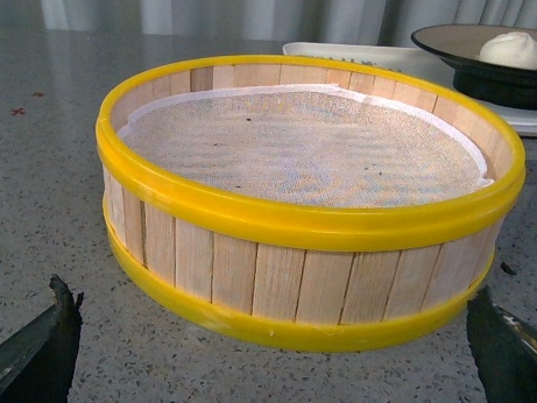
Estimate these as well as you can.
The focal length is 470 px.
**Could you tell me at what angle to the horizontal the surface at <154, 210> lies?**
84°

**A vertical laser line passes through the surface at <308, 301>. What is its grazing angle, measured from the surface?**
1°

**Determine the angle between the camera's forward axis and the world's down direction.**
60°

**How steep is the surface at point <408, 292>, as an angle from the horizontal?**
88°

